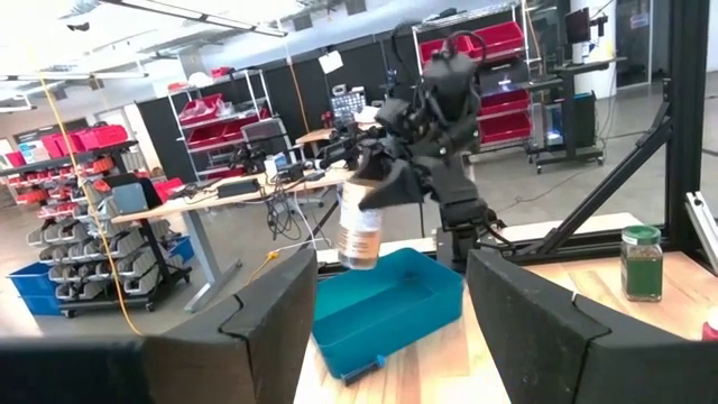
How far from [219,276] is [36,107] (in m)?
3.574

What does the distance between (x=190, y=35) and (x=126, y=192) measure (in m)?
3.027

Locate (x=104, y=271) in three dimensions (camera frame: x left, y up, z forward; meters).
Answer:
(1.958, -0.500, 2.740)

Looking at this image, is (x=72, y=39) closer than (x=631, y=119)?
No

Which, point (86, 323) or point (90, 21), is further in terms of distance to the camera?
point (90, 21)

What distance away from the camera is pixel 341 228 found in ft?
1.615

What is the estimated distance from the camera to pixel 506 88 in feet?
12.940

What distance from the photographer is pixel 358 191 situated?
46.5 centimetres

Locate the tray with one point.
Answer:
[388,305]

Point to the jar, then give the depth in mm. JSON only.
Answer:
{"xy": [361, 233], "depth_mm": 478}

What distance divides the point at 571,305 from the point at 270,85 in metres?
4.932

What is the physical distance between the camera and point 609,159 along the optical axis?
362.5cm

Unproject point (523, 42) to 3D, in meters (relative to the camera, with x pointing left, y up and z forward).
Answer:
(-1.697, 1.716, 3.791)

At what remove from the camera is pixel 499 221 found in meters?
0.868

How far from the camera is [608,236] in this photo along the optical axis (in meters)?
0.689

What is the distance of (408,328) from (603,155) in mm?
3943

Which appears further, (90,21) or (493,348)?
(90,21)

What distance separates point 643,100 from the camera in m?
3.781

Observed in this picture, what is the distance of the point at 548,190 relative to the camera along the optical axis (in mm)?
3292
